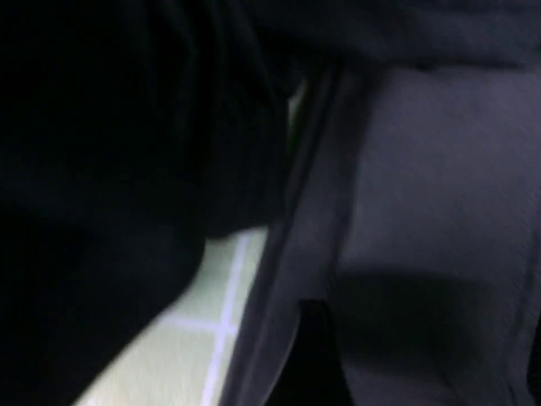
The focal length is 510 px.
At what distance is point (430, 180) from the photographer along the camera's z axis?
0.456ft

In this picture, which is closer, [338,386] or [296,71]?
[338,386]

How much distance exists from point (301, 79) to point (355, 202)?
36mm

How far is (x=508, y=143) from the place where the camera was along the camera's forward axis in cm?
14.0

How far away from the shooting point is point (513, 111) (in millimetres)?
140

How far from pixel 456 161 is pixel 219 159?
0.065 meters

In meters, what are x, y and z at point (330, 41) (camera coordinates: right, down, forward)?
(0.014, -0.039, 0.125)

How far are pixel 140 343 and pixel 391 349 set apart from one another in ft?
0.224

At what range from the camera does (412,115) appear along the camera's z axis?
5.41 inches

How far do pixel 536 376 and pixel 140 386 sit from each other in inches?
3.75

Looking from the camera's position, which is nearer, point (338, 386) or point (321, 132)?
point (338, 386)

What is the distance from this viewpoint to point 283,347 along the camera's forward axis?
0.138m

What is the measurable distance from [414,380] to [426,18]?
0.314 ft

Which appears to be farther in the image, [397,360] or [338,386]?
[397,360]

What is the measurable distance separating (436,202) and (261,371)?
6.6 centimetres

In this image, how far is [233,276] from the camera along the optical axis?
133 mm

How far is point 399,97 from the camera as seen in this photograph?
0.137 meters

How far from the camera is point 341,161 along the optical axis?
137 millimetres

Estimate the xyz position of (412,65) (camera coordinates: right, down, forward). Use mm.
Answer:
(36, -35, 134)

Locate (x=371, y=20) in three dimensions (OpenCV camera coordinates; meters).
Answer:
(0.024, -0.044, 0.125)

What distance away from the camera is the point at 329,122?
0.135 metres
